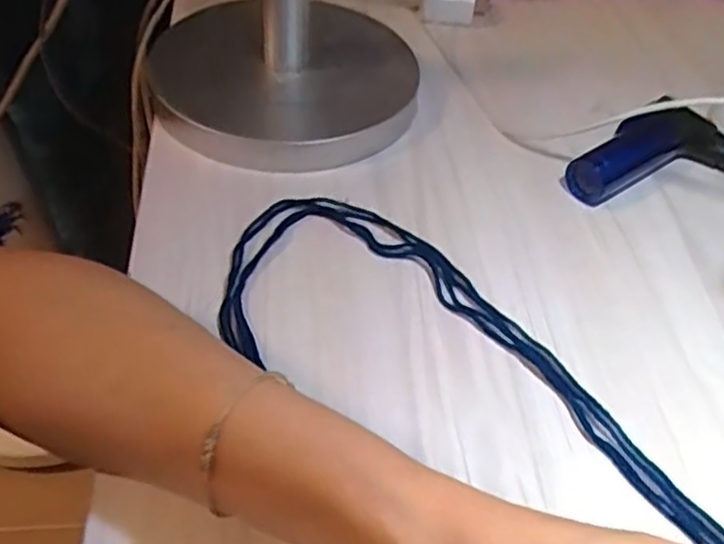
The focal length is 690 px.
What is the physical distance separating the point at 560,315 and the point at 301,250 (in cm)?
14.0

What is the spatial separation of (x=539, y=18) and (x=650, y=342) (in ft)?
1.12

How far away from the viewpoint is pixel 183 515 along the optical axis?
26.4 cm

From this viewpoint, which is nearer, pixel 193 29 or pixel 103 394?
pixel 103 394

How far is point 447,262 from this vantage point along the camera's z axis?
368mm

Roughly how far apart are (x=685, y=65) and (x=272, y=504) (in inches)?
20.34

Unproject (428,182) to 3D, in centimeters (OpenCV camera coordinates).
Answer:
(4.1, -5.6, 42.8)

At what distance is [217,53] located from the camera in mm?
539

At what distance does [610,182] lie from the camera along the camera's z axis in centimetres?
40.5

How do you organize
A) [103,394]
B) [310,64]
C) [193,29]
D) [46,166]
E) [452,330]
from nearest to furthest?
[103,394], [452,330], [310,64], [193,29], [46,166]

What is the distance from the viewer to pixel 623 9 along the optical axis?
0.60 meters

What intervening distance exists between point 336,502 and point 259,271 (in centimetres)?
17.7

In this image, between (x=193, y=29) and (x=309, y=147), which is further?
(x=193, y=29)

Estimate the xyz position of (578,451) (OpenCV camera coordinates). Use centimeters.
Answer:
(9.5, 7.9, 30.2)

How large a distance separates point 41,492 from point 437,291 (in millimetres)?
972

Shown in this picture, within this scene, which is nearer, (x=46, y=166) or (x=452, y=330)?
(x=452, y=330)

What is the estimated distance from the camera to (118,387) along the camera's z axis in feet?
0.79

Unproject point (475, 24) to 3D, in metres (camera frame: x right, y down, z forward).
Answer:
(0.091, -0.199, 0.555)

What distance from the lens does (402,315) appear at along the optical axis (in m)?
0.34

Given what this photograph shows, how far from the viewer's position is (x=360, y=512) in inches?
7.64

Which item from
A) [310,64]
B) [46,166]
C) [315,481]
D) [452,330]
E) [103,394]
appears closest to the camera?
[315,481]

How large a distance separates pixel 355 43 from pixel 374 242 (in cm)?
17.3

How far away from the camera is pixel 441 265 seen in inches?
14.48
